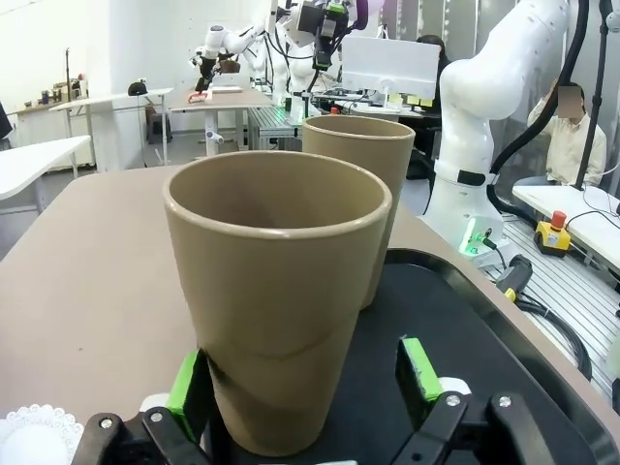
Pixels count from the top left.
Along the viewing direction, how far away is the coaster at [39, 428]? Use m. A rough figure will do. Answer in JSON.
Answer: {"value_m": 0.16}
the table at [96, 251] vs the spot at pixel [283, 63], which is further away
Answer in JSON.
Answer: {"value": "spot at pixel [283, 63]"}
Camera distance of the spot at pixel [387, 407]? Use m. A rough figure will do. Answer in JSON.
Answer: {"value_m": 0.22}
How much deeper does the spot at pixel [123, 411] sit in the image than the spot at pixel [356, 261]? Use m. A rough figure will do. Answer in JSON.
Answer: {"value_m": 0.08}
ok so the spot at pixel [437, 364] and the spot at pixel [58, 113], which one is further away from the camera in this shot
Answer in JSON.
Answer: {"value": "spot at pixel [58, 113]"}
